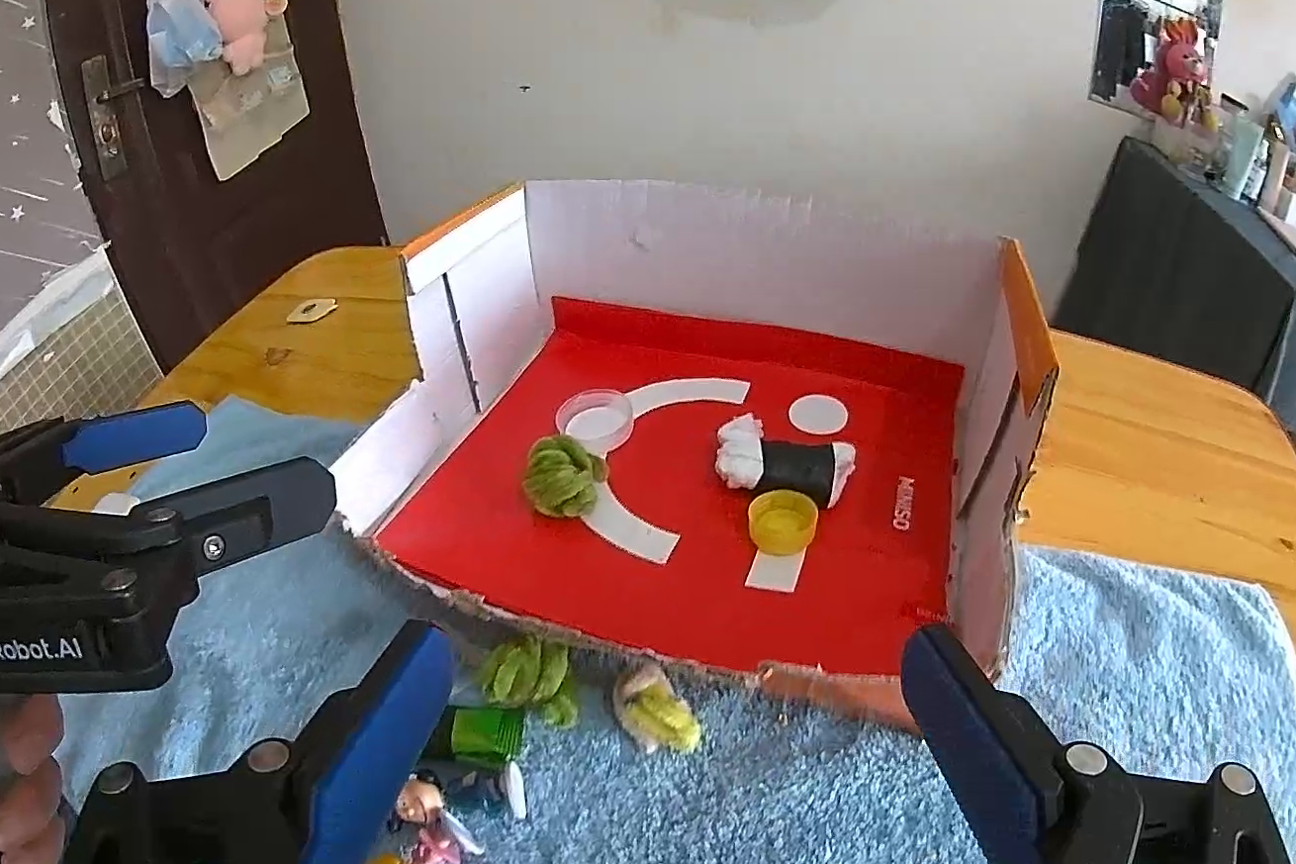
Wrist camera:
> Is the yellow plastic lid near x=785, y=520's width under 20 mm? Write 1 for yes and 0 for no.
0
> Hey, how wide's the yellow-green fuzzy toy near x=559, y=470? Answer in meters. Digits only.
0.036
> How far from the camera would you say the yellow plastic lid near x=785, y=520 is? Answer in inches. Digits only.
10.6
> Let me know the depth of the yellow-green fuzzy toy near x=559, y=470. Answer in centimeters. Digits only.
26.8
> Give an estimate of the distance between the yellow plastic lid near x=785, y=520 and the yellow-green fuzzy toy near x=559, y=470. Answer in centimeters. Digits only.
10.3
